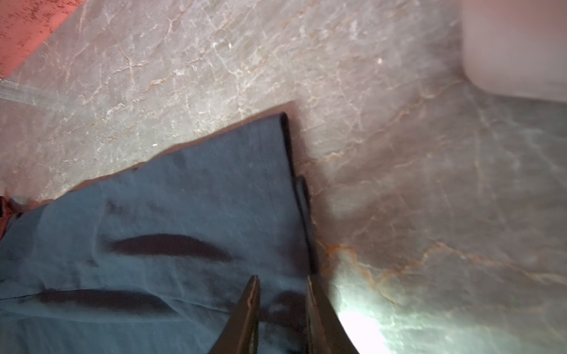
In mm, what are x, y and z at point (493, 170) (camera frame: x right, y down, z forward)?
(94, -1, 87)

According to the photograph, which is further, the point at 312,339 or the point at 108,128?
the point at 108,128

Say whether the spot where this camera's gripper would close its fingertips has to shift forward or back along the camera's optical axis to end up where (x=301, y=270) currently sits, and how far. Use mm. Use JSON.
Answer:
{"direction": "forward", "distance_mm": 25}

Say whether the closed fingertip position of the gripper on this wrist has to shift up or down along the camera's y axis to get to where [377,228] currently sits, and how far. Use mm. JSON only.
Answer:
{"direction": "up", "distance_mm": 22}

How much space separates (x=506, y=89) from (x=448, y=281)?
3.22 inches

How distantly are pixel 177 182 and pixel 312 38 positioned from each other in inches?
5.51

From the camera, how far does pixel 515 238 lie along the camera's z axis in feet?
0.28

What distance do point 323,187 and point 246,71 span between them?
0.10 meters

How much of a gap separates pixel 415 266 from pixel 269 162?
94 mm

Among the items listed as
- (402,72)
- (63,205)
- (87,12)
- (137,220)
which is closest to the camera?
(402,72)

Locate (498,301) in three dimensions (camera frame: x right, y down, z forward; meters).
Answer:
(0.094, 0.052, 0.085)

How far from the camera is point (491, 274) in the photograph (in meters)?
0.09

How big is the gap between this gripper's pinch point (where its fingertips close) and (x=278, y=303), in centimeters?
4.2

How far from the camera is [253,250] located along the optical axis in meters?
0.13

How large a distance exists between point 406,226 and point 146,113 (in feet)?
0.79

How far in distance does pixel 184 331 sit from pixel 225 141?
143mm

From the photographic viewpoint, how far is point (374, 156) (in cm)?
10.9

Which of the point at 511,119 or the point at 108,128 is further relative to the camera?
the point at 108,128

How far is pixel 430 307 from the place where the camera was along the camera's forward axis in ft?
0.31

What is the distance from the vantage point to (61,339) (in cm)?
24.0

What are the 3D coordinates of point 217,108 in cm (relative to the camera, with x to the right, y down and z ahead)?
(-5.1, -4.9, 16.1)

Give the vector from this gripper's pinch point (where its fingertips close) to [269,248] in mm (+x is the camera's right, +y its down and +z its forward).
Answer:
(-5, -5, 33)

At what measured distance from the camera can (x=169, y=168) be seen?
167 mm

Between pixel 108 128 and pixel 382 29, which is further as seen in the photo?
pixel 108 128

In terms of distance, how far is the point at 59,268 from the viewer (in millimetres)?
243

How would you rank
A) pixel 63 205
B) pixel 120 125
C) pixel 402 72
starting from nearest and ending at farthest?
pixel 402 72 → pixel 120 125 → pixel 63 205

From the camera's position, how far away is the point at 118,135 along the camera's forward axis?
0.23m
